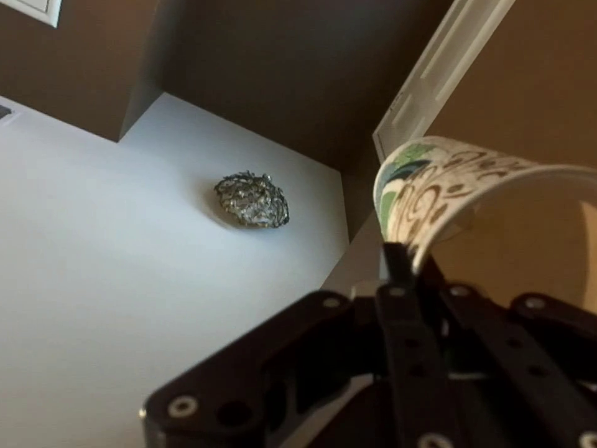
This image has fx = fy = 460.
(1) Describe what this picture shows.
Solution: A black gripper holds a patterned paper cup near a white surface with a crumpled silvery lump on it, with brown walls behind.
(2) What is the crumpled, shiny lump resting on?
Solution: It is resting on a plain white surface.
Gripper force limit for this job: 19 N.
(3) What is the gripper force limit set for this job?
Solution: 19 N
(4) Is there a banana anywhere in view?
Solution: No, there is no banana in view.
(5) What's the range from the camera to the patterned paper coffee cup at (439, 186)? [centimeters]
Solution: 17 cm.
